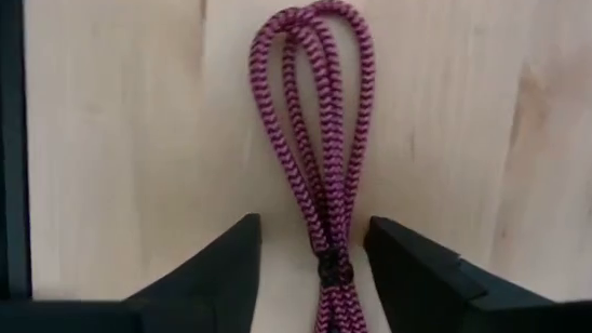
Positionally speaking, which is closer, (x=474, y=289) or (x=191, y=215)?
(x=474, y=289)

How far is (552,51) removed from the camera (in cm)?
9.6

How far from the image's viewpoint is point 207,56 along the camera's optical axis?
95 mm

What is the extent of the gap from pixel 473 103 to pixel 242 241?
72 millimetres

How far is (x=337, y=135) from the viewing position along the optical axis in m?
0.093

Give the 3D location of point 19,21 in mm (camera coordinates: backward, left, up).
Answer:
(-97, 79, 41)

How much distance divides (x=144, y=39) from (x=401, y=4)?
70mm

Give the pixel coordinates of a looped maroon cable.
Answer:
(315,132)

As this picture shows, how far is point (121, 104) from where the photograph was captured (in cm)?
9.8

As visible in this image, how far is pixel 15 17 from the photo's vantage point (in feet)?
0.316

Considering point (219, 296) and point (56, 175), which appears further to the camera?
point (56, 175)

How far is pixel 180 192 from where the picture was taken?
102 mm

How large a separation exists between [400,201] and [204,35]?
0.235 feet

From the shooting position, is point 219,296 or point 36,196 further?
point 36,196

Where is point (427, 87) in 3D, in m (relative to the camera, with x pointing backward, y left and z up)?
(-0.096, -0.036, 0.022)

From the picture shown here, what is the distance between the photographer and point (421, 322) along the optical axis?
75 millimetres

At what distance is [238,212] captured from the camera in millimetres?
103

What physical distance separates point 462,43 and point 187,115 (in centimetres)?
7.8
